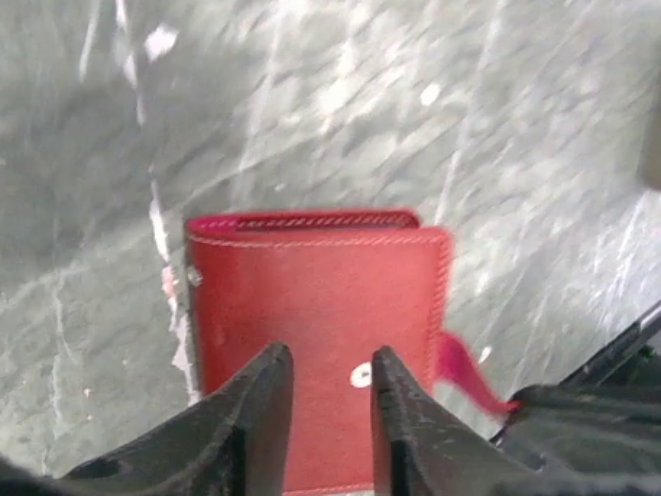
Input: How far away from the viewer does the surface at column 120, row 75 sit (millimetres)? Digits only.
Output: 164
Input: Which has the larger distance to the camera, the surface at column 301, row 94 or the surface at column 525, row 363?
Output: surface at column 525, row 363
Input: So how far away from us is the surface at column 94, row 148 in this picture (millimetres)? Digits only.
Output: 165
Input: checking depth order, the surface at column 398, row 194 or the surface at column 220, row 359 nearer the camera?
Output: surface at column 220, row 359
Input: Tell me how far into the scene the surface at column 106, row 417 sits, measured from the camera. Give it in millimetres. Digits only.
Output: 193
